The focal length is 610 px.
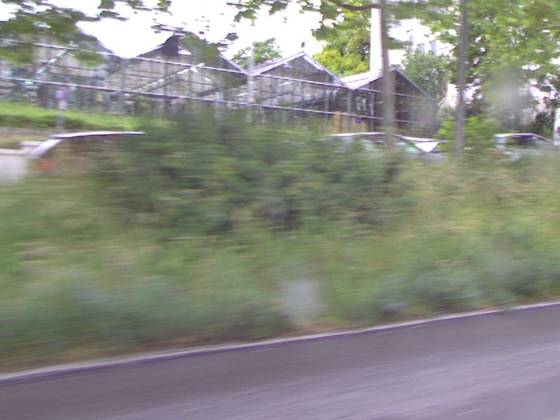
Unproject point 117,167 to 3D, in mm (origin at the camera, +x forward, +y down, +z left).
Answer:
(7711, -511, 2027)

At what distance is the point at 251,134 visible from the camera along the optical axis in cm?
668

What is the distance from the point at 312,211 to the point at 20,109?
19.1 metres

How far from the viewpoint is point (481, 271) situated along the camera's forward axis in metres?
6.95

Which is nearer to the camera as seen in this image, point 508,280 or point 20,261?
point 20,261

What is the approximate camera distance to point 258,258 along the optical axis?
6810 mm

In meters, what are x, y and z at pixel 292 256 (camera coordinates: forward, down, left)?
(7.00, 0.50, -0.15)

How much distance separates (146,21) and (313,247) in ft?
22.2

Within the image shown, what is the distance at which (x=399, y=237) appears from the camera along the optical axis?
7.33 metres

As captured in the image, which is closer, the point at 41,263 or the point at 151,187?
the point at 41,263

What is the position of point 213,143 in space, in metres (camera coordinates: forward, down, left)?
(7.48, -0.79, 0.81)

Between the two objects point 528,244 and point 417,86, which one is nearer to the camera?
point 528,244

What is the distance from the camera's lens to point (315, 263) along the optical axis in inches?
255

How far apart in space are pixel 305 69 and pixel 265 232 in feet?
86.7

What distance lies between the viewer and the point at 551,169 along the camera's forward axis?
12.0 meters

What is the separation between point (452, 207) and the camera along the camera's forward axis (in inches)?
368

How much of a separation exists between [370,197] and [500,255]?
1.82 metres

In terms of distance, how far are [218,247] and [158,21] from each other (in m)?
6.41

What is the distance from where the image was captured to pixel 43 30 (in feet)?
35.1

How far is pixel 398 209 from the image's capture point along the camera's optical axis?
27.9 feet

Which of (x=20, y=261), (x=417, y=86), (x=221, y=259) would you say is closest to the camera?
(x=20, y=261)

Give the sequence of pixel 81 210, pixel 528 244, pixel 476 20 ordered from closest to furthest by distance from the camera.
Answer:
pixel 81 210
pixel 528 244
pixel 476 20

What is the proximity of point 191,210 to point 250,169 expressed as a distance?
84cm
